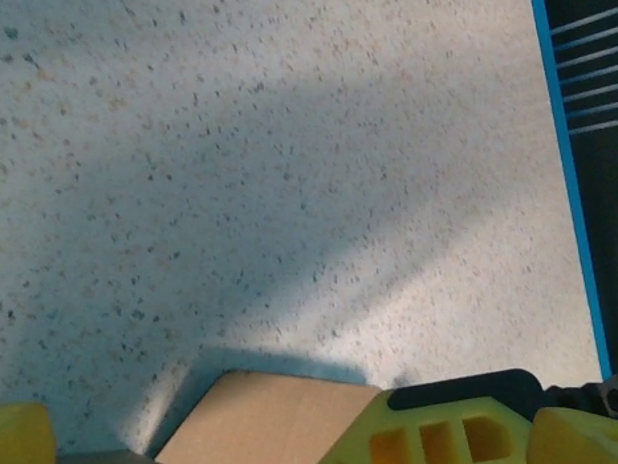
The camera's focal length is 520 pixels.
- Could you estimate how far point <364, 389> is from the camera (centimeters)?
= 28.2
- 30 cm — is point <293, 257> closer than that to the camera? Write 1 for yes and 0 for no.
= 1
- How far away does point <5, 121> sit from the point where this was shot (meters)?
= 0.162
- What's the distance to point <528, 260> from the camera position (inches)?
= 18.2
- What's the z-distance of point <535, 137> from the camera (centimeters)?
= 49.8
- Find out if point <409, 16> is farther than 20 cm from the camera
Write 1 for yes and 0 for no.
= 1
